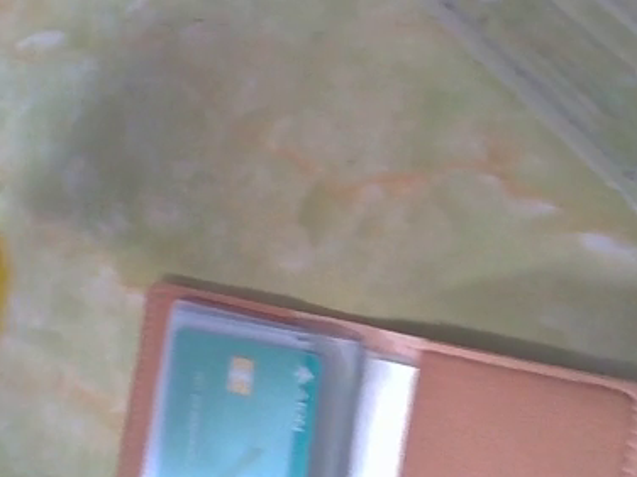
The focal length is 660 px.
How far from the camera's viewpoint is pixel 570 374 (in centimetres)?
16.1

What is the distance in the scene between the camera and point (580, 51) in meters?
0.169

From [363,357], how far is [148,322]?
3.35 inches

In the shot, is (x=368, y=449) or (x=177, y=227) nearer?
(x=368, y=449)

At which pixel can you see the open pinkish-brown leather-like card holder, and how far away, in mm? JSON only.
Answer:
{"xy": [531, 428], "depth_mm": 164}

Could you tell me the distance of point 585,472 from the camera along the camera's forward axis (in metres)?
0.156

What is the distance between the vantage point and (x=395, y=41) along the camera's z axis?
197 millimetres

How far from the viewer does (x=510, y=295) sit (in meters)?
0.171

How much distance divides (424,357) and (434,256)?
0.028 meters

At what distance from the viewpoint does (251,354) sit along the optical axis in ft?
0.653

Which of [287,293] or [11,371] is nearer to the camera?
[287,293]

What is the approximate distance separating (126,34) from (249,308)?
119mm

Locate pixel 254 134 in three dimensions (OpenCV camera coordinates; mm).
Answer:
(-20, -34, 219)

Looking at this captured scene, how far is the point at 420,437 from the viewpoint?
0.178 metres

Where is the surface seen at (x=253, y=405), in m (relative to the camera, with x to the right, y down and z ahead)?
(-0.019, 0.050, 0.196)

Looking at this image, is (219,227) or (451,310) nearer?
(451,310)

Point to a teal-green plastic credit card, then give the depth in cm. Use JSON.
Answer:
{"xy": [226, 428], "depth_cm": 20.1}

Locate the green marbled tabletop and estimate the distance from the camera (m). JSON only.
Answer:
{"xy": [65, 65], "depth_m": 0.270}

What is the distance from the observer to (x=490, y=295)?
17.4cm

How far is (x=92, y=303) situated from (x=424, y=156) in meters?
0.137
